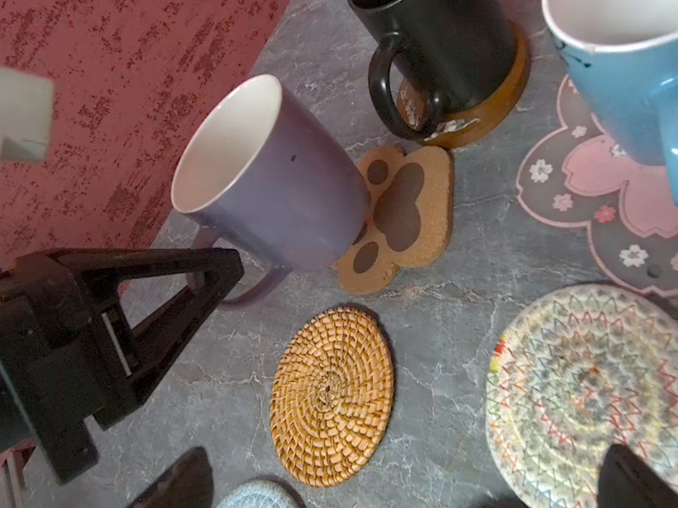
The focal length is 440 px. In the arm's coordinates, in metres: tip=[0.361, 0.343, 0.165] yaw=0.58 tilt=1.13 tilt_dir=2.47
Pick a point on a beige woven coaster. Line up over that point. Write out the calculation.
Beige woven coaster: pixel (601, 400)
Going straight down, the gripper lands at: (574, 496)
Offset right in the picture ≈ 0.021 m
Offset up in the picture ≈ 0.036 m
Picture right, in the arm's axes = (cos(yaw), sin(yaw)) = (cos(0.58), sin(0.58)) = (0.836, 0.548)
Picture up, in the arm's axes = (-sin(yaw), cos(yaw)) = (-0.548, 0.836)
Move = offset right * picture right + offset up * picture up = 0.021 * (0.836, 0.548) + 0.036 * (-0.548, 0.836) = (-0.002, 0.042) m
Target = tip + move = (0.361, 0.343) + (-0.002, 0.042) = (0.359, 0.385) m
Distance to move = sqrt((-0.002)^2 + 0.042^2) = 0.042 m
Lined up to begin with (within 0.02 m)? 0.042 >= 0.02, so no
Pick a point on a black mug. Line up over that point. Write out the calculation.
Black mug: pixel (431, 11)
Going straight down, the gripper lands at: (574, 496)
Offset right in the picture ≈ -0.005 m
Offset up in the picture ≈ 0.223 m
Picture right, in the arm's axes = (cos(yaw), sin(yaw)) = (cos(0.58), sin(0.58)) = (0.836, 0.548)
Picture up, in the arm's axes = (-sin(yaw), cos(yaw)) = (-0.548, 0.836)
Move = offset right * picture right + offset up * picture up = -0.005 * (0.836, 0.548) + 0.223 * (-0.548, 0.836) = (-0.126, 0.184) m
Target = tip + move = (0.361, 0.343) + (-0.126, 0.184) = (0.235, 0.527) m
Distance to move = sqrt((-0.126)^2 + 0.184^2) = 0.223 m
Lined up to begin with (within 0.02 m)? 0.223 >= 0.02, so no
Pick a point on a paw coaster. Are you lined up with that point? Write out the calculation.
Paw coaster: pixel (400, 216)
Going straight down, the gripper lands at: (574, 496)
Offset right in the picture ≈ -0.083 m
Offset up in the picture ≈ 0.168 m
Picture right, in the arm's axes = (cos(yaw), sin(yaw)) = (cos(0.58), sin(0.58)) = (0.836, 0.548)
Picture up, in the arm's axes = (-sin(yaw), cos(yaw)) = (-0.548, 0.836)
Move = offset right * picture right + offset up * picture up = -0.083 * (0.836, 0.548) + 0.168 * (-0.548, 0.836) = (-0.161, 0.095) m
Target = tip + move = (0.361, 0.343) + (-0.161, 0.095) = (0.200, 0.438) m
Distance to move = sqrt((-0.161)^2 + 0.095^2) = 0.187 m
Lined up (within 0.02 m)? 0.187 >= 0.02, so no
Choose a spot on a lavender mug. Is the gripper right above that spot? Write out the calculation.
Lavender mug: pixel (266, 187)
Going straight down, the gripper lands at: (574, 496)
Offset right in the picture ≈ -0.089 m
Offset up in the picture ≈ 0.124 m
Picture right, in the arm's axes = (cos(yaw), sin(yaw)) = (cos(0.58), sin(0.58)) = (0.836, 0.548)
Picture up, in the arm's axes = (-sin(yaw), cos(yaw)) = (-0.548, 0.836)
Move = offset right * picture right + offset up * picture up = -0.089 * (0.836, 0.548) + 0.124 * (-0.548, 0.836) = (-0.142, 0.055) m
Target = tip + move = (0.361, 0.343) + (-0.142, 0.055) = (0.219, 0.398) m
Distance to move = sqrt((-0.142)^2 + 0.055^2) = 0.152 m
Lined up (within 0.02 m)? 0.152 >= 0.02, so no
